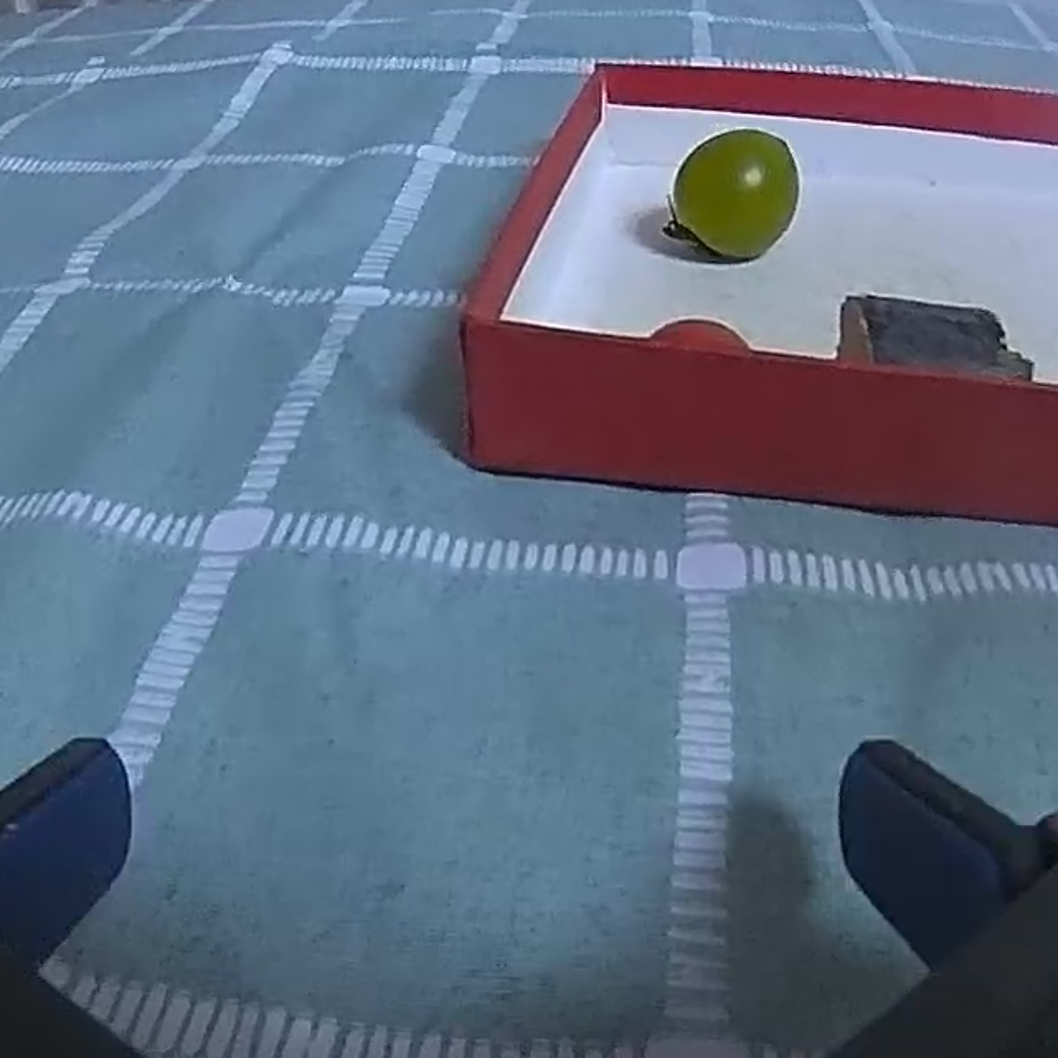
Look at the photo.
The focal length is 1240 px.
Should the green fruit @ (x=735, y=184) be slid right or left to be centred horizontally, assuming the camera doesn't move?
Answer:
left
Is the green fruit @ (x=735, y=184) narrow enough to fit between fingers with a 5cm opening?
Answer:
yes
